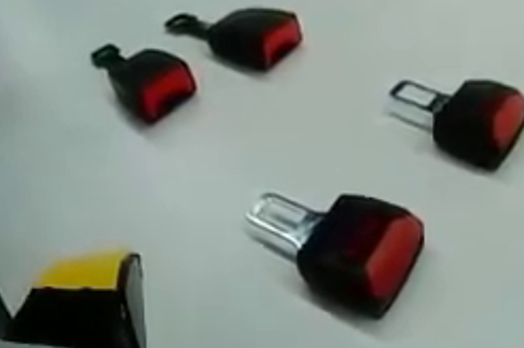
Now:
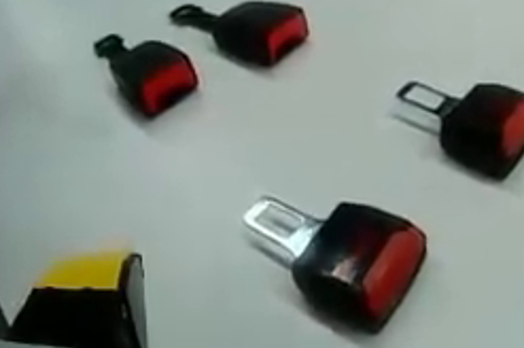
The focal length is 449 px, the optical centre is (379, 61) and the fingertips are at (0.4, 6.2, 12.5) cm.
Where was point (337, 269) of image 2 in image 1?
[339, 258]
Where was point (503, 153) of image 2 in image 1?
[495, 145]
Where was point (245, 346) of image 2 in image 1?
[250, 337]
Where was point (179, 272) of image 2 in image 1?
[180, 269]
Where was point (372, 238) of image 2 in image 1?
[372, 227]
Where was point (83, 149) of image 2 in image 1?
[81, 156]
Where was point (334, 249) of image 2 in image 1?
[335, 239]
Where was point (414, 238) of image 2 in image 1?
[413, 227]
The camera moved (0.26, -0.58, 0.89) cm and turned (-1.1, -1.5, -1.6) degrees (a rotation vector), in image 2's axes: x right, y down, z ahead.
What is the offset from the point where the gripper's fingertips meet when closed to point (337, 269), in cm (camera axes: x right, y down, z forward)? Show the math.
Match in image 1: (339, 258)
Lens distortion: too large to triangulate
Depth: about 17.1 cm
Right of the camera: about -1.8 cm
Down from the camera: about 8.6 cm
Offset = (right, down, depth) - fingertips = (-1.8, 8.6, 17.1) - (0.4, 6.2, 12.5) = (-2.2, 2.4, 4.6) cm
Between the fingers? no
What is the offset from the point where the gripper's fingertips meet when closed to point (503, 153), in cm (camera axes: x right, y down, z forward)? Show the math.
Match in image 1: (495, 145)
Lens distortion: too large to triangulate
Depth: about 23.4 cm
Right of the camera: about 6.7 cm
Down from the camera: about 5.0 cm
Offset = (right, down, depth) - fingertips = (6.7, 5.0, 23.4) - (0.4, 6.2, 12.5) = (6.3, -1.2, 10.9) cm
Between the fingers? no
